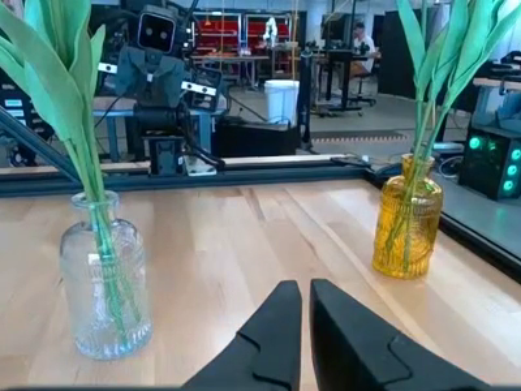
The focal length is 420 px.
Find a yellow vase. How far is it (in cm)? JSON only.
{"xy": [409, 210], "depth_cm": 44.0}
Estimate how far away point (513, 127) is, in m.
3.360
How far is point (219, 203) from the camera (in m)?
0.669
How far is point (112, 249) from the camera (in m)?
0.322
